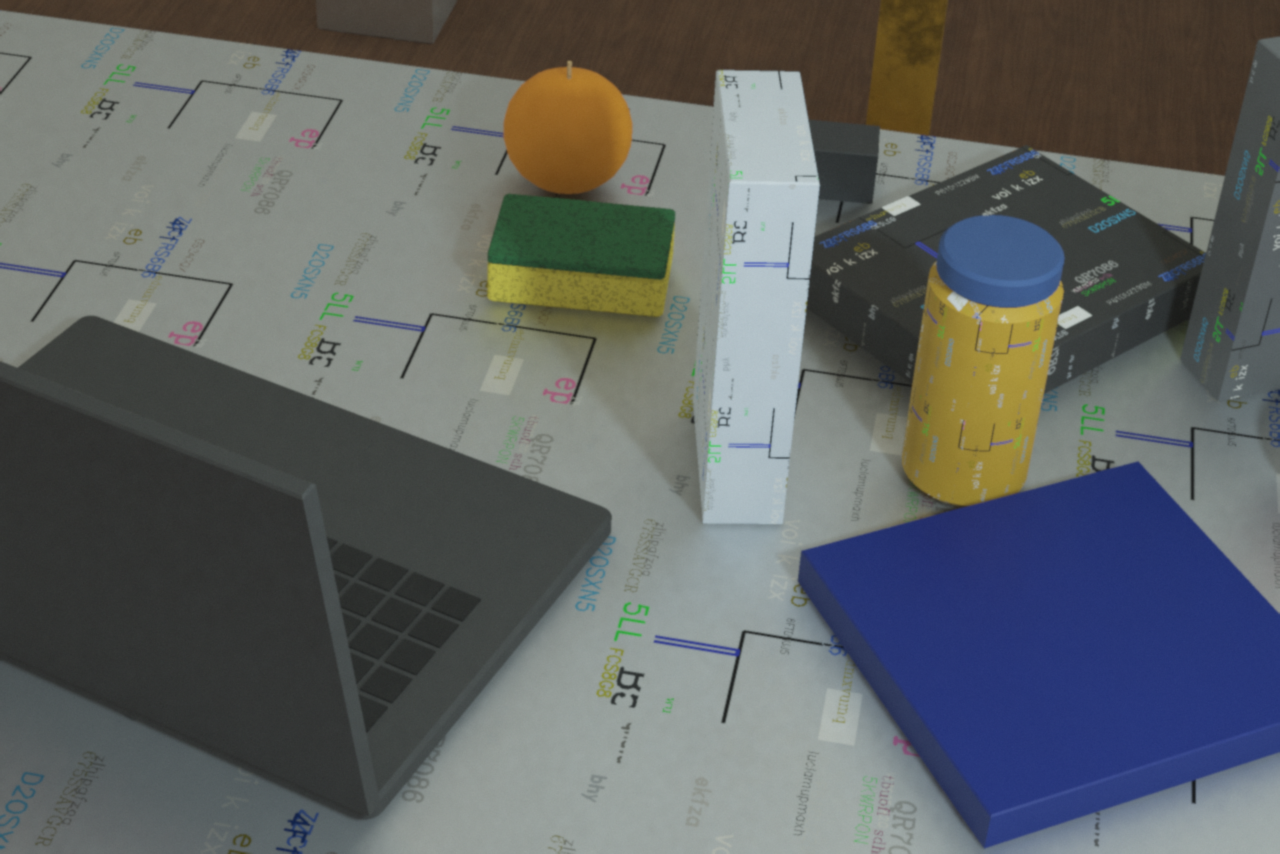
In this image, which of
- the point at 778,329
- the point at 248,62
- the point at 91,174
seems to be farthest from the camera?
the point at 248,62

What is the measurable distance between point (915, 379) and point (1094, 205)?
0.778 feet

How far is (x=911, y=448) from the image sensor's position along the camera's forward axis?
3.448 ft

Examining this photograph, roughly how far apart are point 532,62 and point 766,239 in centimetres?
225.0

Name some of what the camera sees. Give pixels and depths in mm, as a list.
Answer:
- laptop (239,564): 791 mm
- box (1057,647): 952 mm

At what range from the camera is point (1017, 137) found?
302.6cm

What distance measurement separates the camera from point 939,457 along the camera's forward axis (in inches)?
40.75

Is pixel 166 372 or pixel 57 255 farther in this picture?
pixel 57 255

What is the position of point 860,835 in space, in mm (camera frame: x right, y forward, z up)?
(90, 892, -166)

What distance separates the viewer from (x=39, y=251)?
1189 millimetres

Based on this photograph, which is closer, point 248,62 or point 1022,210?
point 1022,210

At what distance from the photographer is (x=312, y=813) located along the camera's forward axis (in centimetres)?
88.9

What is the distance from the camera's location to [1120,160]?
2.990 metres

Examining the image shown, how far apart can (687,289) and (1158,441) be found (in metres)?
0.263

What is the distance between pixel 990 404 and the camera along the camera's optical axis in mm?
1008

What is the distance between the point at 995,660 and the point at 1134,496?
0.452 ft

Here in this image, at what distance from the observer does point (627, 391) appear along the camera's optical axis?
1.114m

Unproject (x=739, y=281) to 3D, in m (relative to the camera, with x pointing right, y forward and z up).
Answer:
(0.043, 0.949, 0.063)
